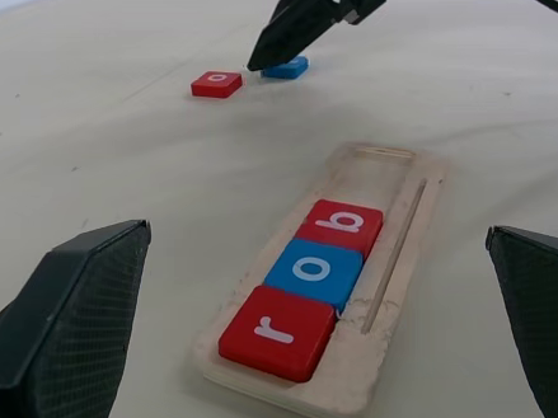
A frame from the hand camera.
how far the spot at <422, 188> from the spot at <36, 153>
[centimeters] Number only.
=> 25.0
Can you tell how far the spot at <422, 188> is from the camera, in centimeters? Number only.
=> 25.4
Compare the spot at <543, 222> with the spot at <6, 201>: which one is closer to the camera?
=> spot at <543, 222>
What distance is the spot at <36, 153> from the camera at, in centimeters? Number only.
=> 33.4
